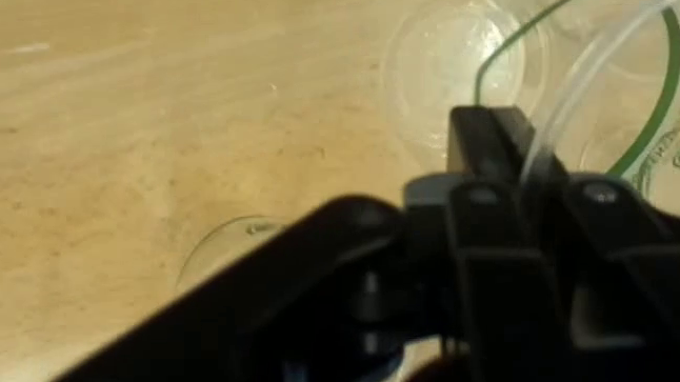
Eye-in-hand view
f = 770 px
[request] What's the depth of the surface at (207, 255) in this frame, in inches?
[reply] 14.7 inches
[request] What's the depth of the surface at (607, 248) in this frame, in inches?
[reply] 4.2 inches
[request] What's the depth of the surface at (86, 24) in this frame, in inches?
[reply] 12.8 inches
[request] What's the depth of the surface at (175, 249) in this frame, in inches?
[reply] 14.4 inches
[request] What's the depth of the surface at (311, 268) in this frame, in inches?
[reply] 4.2 inches
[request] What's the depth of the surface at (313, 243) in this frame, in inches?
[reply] 4.5 inches
